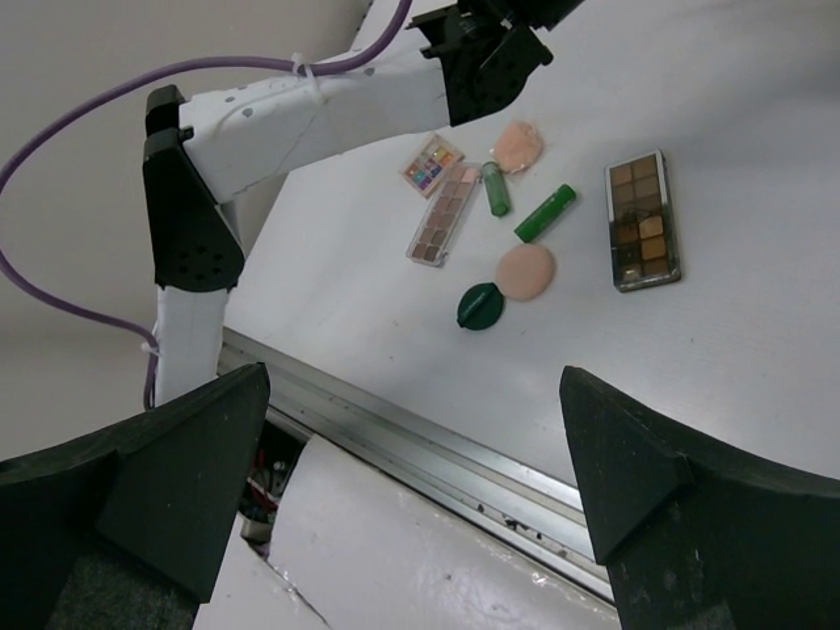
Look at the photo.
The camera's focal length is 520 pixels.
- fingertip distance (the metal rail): 37.2 centimeters
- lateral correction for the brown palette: right by 18.7 centimeters
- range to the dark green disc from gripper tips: 37.0 centimeters
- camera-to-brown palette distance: 44.6 centimeters
